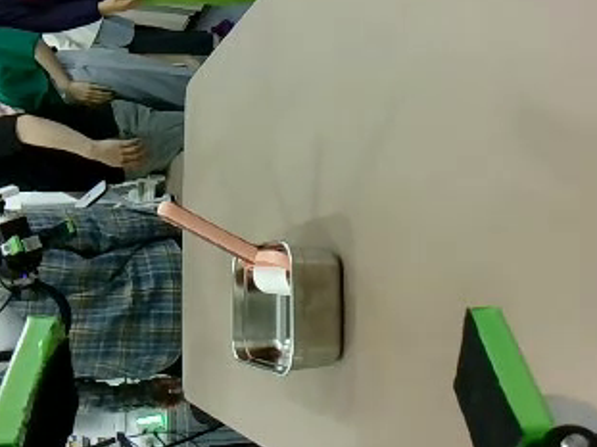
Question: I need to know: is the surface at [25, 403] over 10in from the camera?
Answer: no

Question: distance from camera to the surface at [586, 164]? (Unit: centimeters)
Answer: approx. 37.0cm

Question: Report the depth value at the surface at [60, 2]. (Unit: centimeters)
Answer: approx. 249.3cm

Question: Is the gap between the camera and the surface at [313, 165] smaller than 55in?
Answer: yes

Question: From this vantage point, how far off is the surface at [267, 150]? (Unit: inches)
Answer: approx. 33.8in

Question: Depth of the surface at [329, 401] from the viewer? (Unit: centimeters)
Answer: approx. 67.2cm

